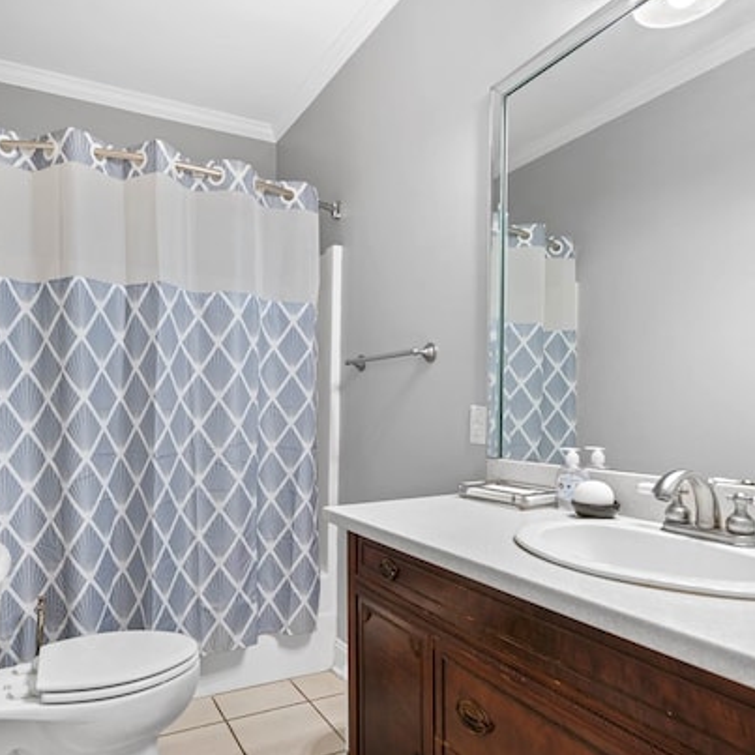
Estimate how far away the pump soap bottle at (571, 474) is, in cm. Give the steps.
Edges: (575, 447), (566, 509)
Physical span ≈ 14.7 cm
Apparent span = √((575 − 566)² + (509 − 447)²) = 63 px
Focal length ≈ 550 px
Distance from the camera = focal length × physical span / apparent span = 550 × 14.7 / 63 = 128.3 cm
